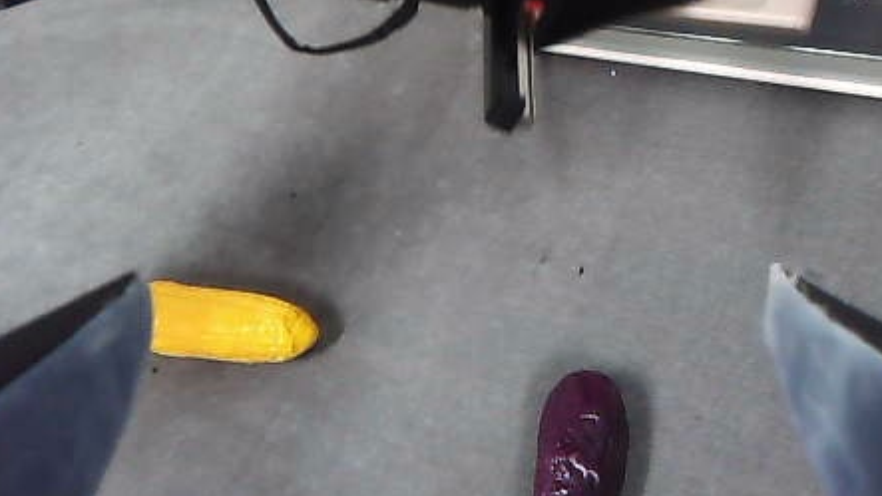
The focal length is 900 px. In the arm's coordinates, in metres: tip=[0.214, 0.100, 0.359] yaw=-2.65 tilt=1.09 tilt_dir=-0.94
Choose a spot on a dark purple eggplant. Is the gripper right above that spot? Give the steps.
Dark purple eggplant: pixel (582, 453)
Spot straight below the gripper: below the picture
Offset right in the picture ≈ -0.026 m
Offset up in the picture ≈ 0.085 m
Picture right, in the arm's axes = (cos(yaw), sin(yaw)) = (cos(-2.65), sin(-2.65)) = (-0.882, -0.472)
Picture up, in the arm's axes = (-sin(yaw), cos(yaw)) = (0.472, -0.882)
Move = offset right × picture right + offset up × picture up = -0.026 × (-0.882, -0.472) + 0.085 × (0.472, -0.882) = (0.063, -0.063) m
Target = tip + move = (0.214, 0.100) + (0.063, -0.063) = (0.277, 0.037) m
Distance to move = √(0.063² + (-0.063)²) = 0.089 m
Lined up (within 0.02 m)? 0.089 ≥ 0.02, so no
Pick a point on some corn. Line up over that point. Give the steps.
Corn: pixel (202, 321)
Spot straight below the gripper: below the picture
Offset right in the picture ≈ -0.241 m
Offset up in the picture ≈ 0.179 m
Picture right, in the arm's axes = (cos(yaw), sin(yaw)) = (cos(-2.65), sin(-2.65)) = (-0.882, -0.472)
Picture up, in the arm's axes = (-sin(yaw), cos(yaw)) = (0.472, -0.882)
Move = offset right × picture right + offset up × picture up = -0.241 × (-0.882, -0.472) + 0.179 × (0.472, -0.882) = (0.297, -0.044) m
Target = tip + move = (0.214, 0.100) + (0.297, -0.044) = (0.511, 0.056) m
Distance to move = √(0.297² + (-0.044)²) = 0.300 m
Lined up to begin with (within 0.02 m)? 0.300 ≥ 0.02, so no
